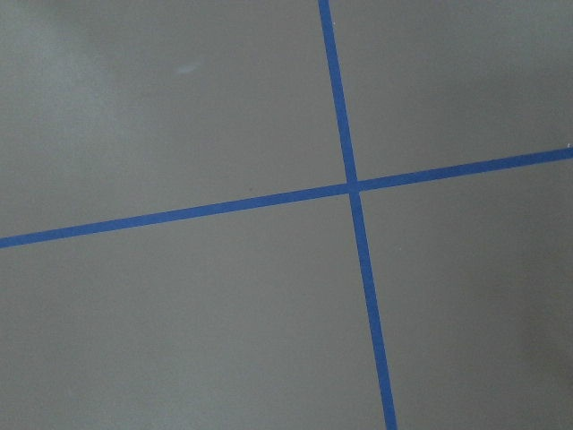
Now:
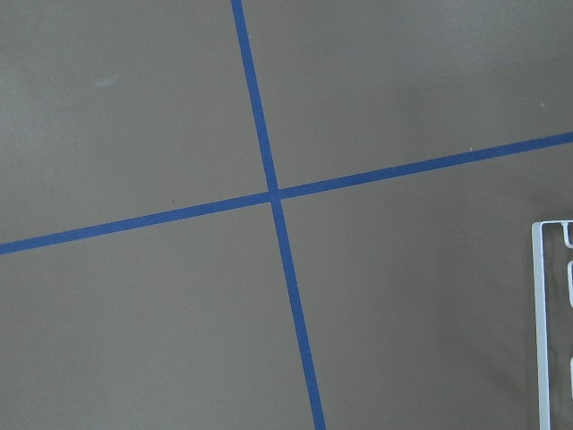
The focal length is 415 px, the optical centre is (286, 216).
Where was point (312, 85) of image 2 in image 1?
[396, 74]
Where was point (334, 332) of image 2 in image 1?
[410, 331]
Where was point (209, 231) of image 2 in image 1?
[286, 221]
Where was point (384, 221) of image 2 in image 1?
[469, 218]
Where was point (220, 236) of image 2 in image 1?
[296, 226]
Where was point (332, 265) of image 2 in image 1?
[411, 262]
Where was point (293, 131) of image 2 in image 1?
[375, 121]
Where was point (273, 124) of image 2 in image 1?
[354, 114]
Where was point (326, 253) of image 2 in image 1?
[405, 249]
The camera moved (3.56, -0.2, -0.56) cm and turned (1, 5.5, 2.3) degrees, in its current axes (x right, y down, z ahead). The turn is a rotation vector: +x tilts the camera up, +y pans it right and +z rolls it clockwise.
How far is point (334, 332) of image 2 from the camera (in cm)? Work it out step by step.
Same point in image 1: (410, 331)
Lens distortion: small
Corrected for the turn = (410, 331) rotated by (-1, -5.5, -2.3) degrees = (373, 332)
Disparity in x = 373 - 334 = 39 px
Pixels from centre = 373 - 286 = 87 px
Depth = (focal length · move right - pixels from centre · move ahead) / disparity = (415 · 3.56 - 87 · (-0.56)) / 39 = (1477.4 - (-48.72)) / 39 = 1526.12 / 39 = 39.1 cm
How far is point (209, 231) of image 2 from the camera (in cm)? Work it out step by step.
Same point in image 1: (286, 221)
Lens distortion: small
Corrected for the turn = (286, 221) rotated by (-1, -5.5, -2.3) degrees = (246, 229)
Disparity in x = 246 - 209 = 37 px
Pixels from centre = 246 - 286 = -40 px
Depth = (focal length · move right - pixels from centre · move ahead) / disparity = (415 · 3.56 - (-40) · (-0.56)) / 37 = (1477.4 - 22.4) / 37 = 1455 / 37 = 39.3 cm
